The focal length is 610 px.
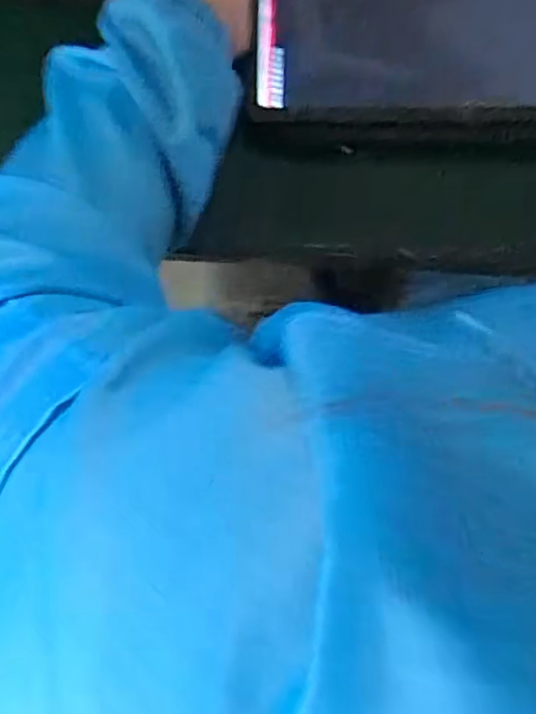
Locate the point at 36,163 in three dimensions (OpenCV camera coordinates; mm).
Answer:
(-113, -94, 278)

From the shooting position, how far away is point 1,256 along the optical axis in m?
0.244

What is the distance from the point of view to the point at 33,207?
10.23 inches

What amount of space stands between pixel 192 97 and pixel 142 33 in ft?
0.130

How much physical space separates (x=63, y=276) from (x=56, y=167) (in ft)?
0.238

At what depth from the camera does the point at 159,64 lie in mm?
300

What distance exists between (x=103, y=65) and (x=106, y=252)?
0.343ft

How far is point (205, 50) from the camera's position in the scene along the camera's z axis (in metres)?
0.317

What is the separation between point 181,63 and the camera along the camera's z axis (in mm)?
303

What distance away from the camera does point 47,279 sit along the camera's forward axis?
0.233m

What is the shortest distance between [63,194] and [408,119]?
216 millimetres

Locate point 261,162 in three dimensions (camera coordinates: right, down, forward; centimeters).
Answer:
(-0.8, -12.2, 37.7)

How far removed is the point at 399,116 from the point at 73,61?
0.628ft

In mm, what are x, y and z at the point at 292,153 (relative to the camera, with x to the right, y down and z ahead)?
(11, -126, 376)

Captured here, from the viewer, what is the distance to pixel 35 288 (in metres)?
0.228

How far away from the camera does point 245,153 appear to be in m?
0.372

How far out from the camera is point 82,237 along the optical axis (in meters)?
0.264
